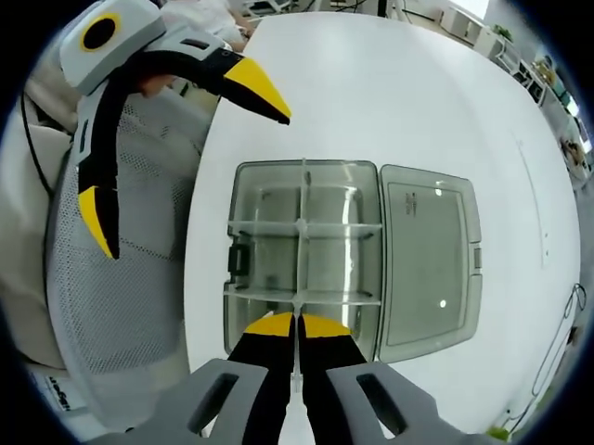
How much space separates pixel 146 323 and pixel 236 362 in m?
0.193

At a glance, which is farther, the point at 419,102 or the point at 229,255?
the point at 419,102

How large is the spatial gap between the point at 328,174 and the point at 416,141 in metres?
0.132

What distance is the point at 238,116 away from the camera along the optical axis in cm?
23.0

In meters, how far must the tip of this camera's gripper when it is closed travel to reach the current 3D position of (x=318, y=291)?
0.049

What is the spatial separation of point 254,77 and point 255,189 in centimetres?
11.6

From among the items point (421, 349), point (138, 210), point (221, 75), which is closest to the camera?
point (221, 75)

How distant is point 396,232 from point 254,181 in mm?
131

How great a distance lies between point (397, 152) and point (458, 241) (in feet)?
0.385

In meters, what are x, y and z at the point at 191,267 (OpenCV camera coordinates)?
(-0.118, 0.045, 0.194)

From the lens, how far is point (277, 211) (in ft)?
0.634

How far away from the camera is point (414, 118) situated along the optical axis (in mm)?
198

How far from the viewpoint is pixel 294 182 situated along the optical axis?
197 mm

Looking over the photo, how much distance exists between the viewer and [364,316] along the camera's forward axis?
159 mm

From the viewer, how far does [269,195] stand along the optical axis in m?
0.197

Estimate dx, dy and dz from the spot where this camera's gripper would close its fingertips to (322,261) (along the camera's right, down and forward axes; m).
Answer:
(0.019, -0.030, 0.052)

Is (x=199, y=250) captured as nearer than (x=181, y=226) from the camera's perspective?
Yes

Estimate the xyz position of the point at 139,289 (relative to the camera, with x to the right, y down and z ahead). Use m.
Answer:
(-0.184, 0.073, 0.165)

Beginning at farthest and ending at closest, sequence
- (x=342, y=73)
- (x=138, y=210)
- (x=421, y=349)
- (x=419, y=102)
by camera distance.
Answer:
(x=342, y=73) → (x=419, y=102) → (x=138, y=210) → (x=421, y=349)

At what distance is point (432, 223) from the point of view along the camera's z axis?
5.77 inches

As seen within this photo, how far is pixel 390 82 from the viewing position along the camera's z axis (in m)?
0.215

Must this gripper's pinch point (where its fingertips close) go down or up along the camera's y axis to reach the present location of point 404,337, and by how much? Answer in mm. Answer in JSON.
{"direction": "down", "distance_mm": 31}

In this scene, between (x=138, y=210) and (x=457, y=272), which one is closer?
(x=457, y=272)

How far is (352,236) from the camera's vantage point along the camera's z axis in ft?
0.578

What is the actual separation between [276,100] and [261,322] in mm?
118

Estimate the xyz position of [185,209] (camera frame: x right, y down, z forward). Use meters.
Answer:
(-0.161, -0.026, 0.247)

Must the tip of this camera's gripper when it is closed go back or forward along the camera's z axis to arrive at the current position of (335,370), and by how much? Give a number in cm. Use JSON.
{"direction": "back", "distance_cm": 7.2}
